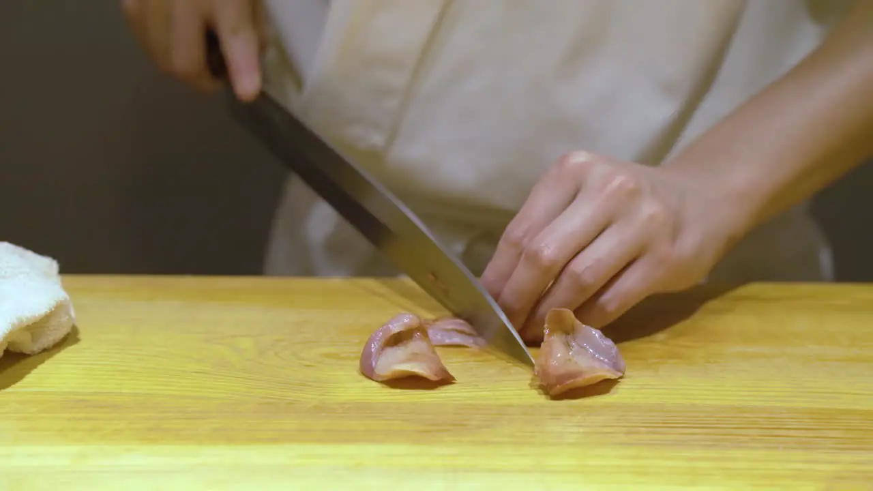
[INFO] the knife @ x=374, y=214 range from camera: 0.666 m
